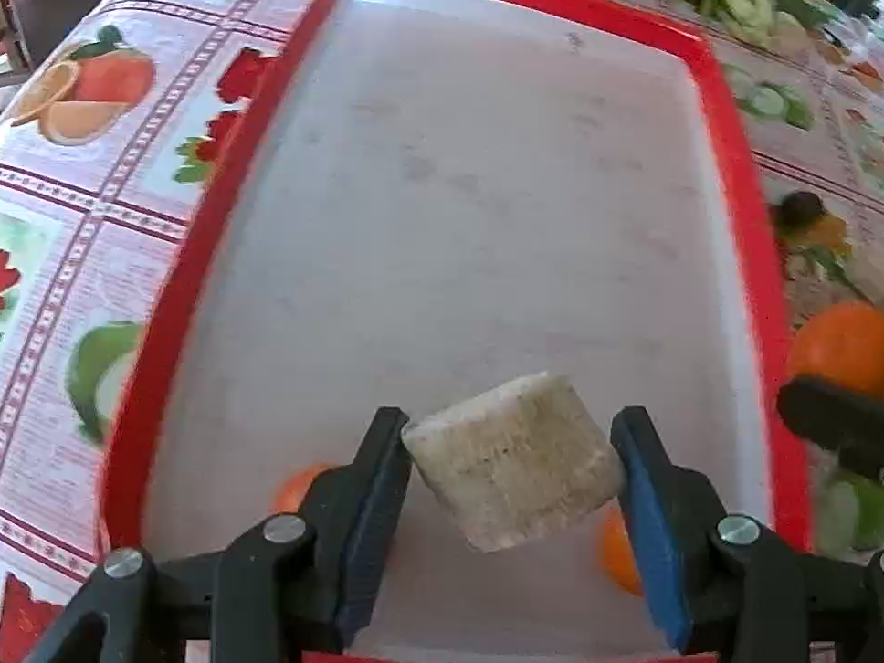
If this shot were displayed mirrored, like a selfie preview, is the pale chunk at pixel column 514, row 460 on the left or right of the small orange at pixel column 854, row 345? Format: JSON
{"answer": "right"}
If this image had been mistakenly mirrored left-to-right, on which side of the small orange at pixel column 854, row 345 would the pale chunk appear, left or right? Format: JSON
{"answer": "right"}
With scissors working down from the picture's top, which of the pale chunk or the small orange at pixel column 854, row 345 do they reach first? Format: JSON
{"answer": "the small orange"}
